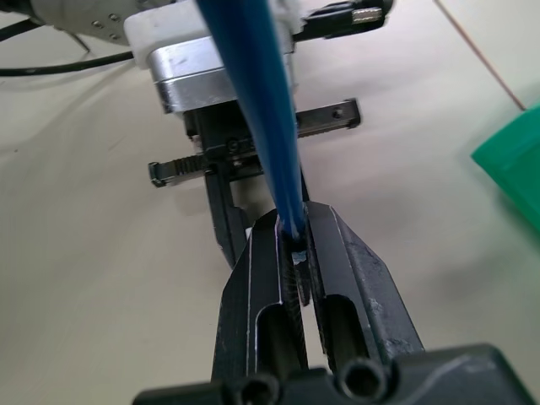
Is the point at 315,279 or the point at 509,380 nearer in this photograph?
the point at 509,380

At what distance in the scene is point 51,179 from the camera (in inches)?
9.31

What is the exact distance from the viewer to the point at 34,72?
0.271m

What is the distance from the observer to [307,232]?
78mm

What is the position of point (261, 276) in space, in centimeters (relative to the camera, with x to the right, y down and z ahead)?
(-0.1, 1.5, 7.0)

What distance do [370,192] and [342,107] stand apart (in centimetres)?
5.9

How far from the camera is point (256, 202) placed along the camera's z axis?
20.6 centimetres

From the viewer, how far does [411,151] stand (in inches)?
8.40

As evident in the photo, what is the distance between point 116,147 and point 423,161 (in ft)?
0.690

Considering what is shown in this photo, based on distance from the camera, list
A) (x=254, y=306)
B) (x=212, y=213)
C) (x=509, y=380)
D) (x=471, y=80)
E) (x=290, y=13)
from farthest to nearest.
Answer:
(x=471, y=80) → (x=212, y=213) → (x=290, y=13) → (x=254, y=306) → (x=509, y=380)

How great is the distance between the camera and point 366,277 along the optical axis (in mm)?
66

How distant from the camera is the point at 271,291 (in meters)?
0.066

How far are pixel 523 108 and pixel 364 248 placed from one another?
217 millimetres

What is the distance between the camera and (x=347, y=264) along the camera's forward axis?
0.225ft

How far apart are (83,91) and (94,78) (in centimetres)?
1.4

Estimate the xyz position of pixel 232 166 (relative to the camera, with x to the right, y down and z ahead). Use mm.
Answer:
(-18, -19, 178)

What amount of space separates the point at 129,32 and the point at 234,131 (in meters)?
0.059

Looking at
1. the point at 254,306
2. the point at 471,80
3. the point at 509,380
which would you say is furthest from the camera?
the point at 471,80

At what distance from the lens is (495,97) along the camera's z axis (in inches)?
8.87

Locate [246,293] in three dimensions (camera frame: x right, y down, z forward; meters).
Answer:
(-0.004, 0.018, 0.067)

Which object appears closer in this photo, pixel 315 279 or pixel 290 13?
pixel 315 279

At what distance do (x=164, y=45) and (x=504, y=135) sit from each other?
173 mm

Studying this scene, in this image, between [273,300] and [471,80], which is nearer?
[273,300]
